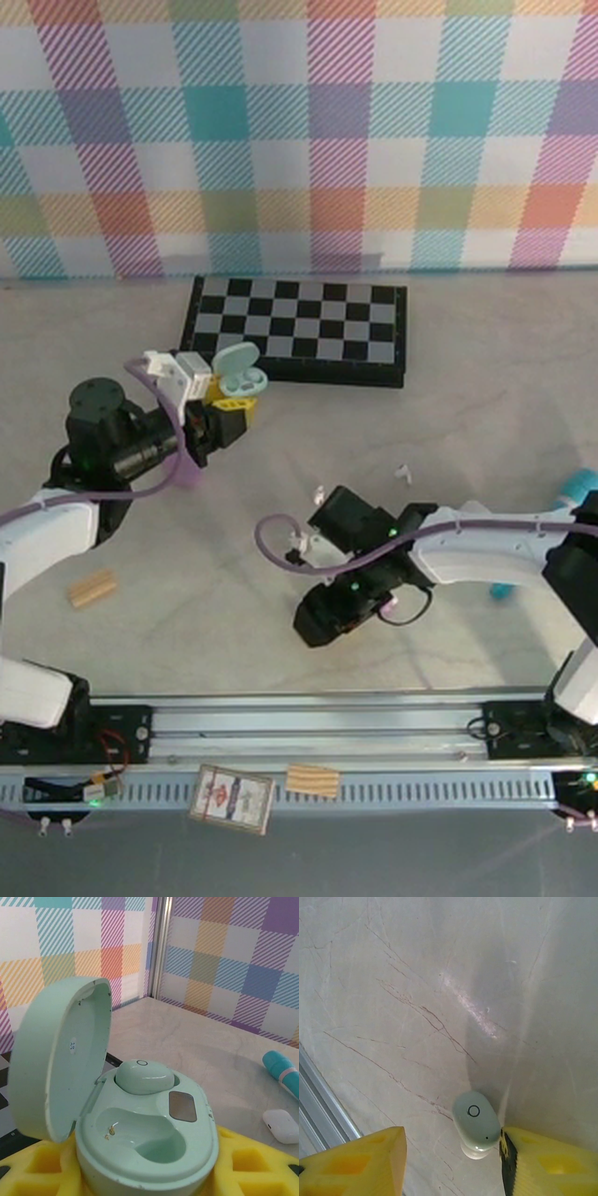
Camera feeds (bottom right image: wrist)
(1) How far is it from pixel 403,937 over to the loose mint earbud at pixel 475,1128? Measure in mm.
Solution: 79
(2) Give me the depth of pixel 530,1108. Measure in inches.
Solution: 3.4
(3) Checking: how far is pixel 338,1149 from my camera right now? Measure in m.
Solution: 0.072
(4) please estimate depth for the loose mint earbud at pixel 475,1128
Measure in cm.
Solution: 8.7
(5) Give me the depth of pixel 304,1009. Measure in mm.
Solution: 149
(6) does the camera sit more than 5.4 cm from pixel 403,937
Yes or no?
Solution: Yes
